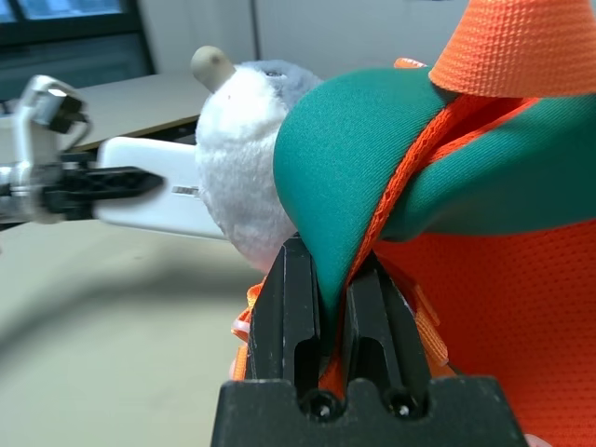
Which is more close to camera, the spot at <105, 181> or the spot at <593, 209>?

spot at <593, 209>

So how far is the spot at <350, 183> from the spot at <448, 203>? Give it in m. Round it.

0.03

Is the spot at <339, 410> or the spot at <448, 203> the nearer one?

spot at <339, 410>

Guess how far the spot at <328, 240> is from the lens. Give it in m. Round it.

0.10

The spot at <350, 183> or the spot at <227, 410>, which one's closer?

spot at <227, 410>

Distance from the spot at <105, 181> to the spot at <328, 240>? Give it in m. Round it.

0.31

